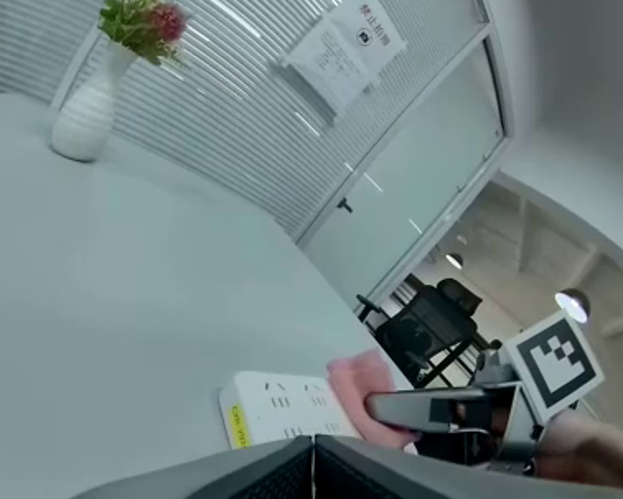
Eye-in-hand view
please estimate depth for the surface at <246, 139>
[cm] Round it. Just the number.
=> 93
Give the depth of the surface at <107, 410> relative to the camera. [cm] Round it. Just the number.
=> 10
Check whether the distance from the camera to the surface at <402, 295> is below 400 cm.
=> Yep
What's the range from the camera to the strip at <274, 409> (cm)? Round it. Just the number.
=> 14
